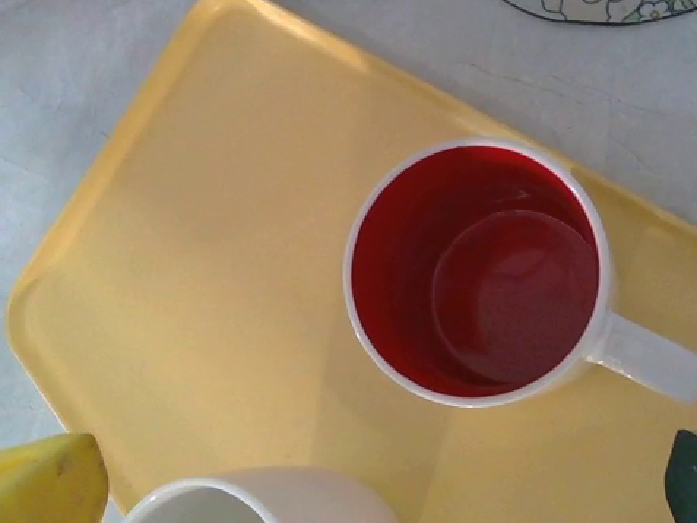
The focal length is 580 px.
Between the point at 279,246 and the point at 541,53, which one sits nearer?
the point at 541,53

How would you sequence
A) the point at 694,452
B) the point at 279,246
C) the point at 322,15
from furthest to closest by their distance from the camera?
the point at 322,15 → the point at 279,246 → the point at 694,452

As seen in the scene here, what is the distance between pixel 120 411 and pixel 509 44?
290mm

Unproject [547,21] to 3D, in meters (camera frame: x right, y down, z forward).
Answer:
(0.095, -0.115, 0.267)

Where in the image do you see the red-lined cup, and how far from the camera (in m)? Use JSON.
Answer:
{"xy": [481, 273], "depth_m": 0.248}

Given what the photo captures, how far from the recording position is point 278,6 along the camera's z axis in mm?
330

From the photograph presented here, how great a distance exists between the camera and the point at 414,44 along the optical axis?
0.298m

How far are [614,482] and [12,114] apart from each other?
0.476m

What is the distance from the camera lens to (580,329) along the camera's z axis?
0.735 ft

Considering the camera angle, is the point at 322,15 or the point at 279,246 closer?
the point at 279,246

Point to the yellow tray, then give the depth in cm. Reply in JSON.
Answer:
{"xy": [180, 215], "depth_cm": 34.6}

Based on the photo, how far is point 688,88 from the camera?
0.231 m

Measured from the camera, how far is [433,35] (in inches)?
11.57

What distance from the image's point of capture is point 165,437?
1.044 feet

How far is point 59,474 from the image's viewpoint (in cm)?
8.4

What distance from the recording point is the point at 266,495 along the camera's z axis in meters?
0.177

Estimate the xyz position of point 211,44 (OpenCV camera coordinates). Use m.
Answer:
(-0.086, -0.137, 0.362)

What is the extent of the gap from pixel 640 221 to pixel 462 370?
9.5cm

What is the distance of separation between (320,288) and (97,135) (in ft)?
0.712
